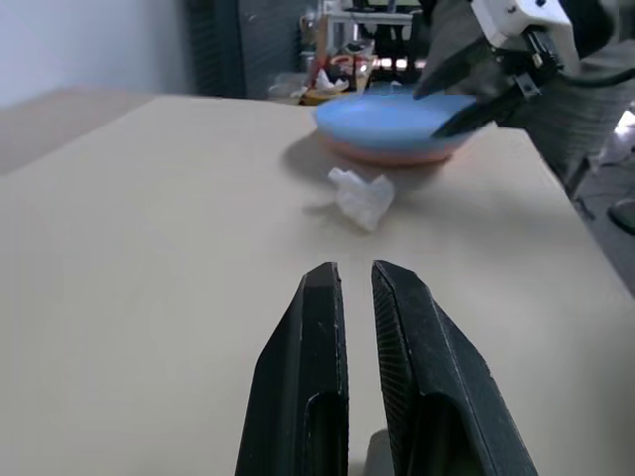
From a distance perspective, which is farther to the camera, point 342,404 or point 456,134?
point 456,134

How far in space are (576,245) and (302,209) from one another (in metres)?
0.23

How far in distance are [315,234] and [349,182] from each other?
56 millimetres

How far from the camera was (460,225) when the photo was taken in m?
0.34

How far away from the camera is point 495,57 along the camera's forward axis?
0.28 m

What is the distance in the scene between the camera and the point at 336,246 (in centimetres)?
31.0

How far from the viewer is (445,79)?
0.33 m

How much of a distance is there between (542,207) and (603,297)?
122 mm

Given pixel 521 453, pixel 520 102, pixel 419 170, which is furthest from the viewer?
pixel 419 170

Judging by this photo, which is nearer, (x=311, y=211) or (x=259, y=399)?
(x=259, y=399)

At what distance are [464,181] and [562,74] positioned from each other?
147mm

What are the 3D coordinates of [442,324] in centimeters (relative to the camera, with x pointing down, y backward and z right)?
(1.5, -7.0, 2.2)

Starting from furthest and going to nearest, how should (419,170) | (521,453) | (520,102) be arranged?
(419,170) > (520,102) > (521,453)

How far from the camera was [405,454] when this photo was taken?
65mm

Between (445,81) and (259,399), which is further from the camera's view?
(445,81)

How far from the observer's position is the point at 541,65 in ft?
0.84

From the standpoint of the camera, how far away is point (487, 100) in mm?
308

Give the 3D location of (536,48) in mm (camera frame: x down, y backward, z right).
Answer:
(-128, -256, 145)

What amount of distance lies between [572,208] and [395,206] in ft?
0.56

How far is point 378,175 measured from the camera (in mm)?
415

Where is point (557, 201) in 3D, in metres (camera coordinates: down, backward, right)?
(-0.037, -0.376, 0.232)

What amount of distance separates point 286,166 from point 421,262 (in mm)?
202

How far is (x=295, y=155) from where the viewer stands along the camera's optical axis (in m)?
0.45
